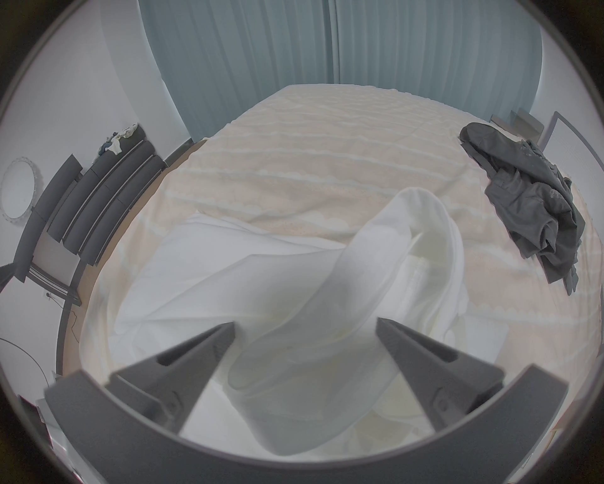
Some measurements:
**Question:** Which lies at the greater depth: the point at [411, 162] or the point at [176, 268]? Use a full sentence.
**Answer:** Ranking the point at [411, 162] and the point at [176, 268] by depth, the farther comes out as the point at [411, 162].

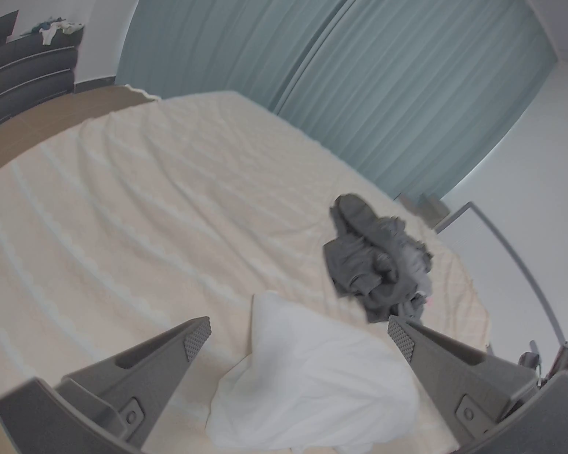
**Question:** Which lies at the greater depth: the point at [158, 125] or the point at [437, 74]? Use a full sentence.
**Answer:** Ranking the point at [158, 125] and the point at [437, 74] by depth, the farther comes out as the point at [437, 74].

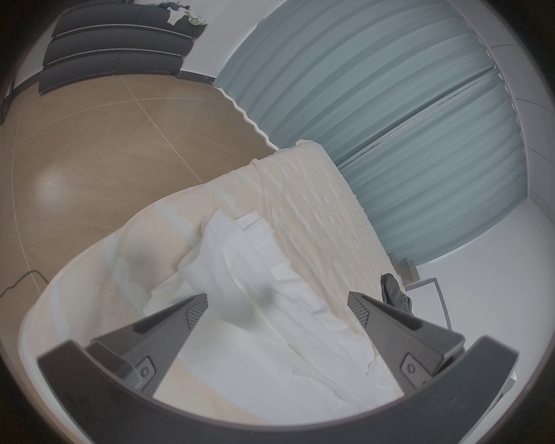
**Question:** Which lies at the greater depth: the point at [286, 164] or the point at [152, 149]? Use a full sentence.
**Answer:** Ranking the point at [286, 164] and the point at [152, 149] by depth, the farther comes out as the point at [152, 149].

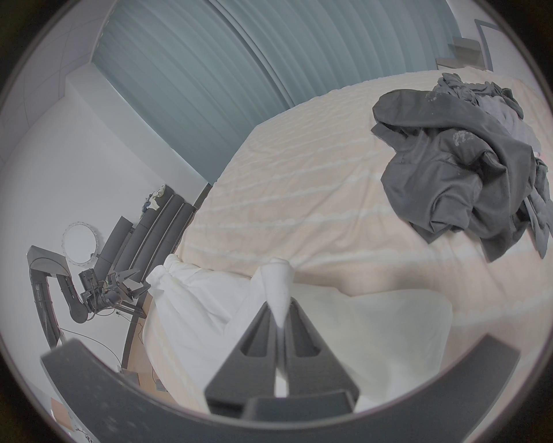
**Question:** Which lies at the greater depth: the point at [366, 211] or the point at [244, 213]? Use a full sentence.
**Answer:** Ranking the point at [366, 211] and the point at [244, 213] by depth, the farther comes out as the point at [244, 213].

